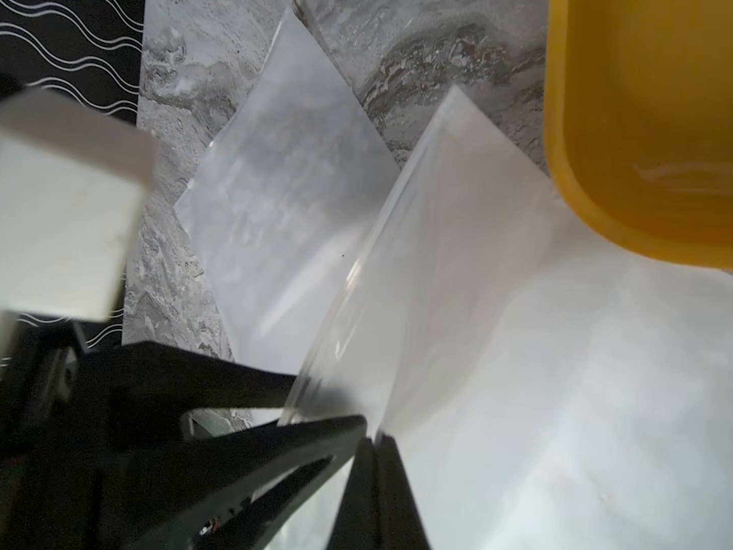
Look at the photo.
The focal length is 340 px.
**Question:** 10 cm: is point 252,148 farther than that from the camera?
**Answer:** yes

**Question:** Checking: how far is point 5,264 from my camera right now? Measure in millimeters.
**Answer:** 72

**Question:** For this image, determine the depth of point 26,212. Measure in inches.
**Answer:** 2.7

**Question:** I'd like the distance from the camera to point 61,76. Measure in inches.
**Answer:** 17.4

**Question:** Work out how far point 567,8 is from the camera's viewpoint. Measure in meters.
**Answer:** 0.128

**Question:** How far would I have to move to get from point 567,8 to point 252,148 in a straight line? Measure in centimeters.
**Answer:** 28.0

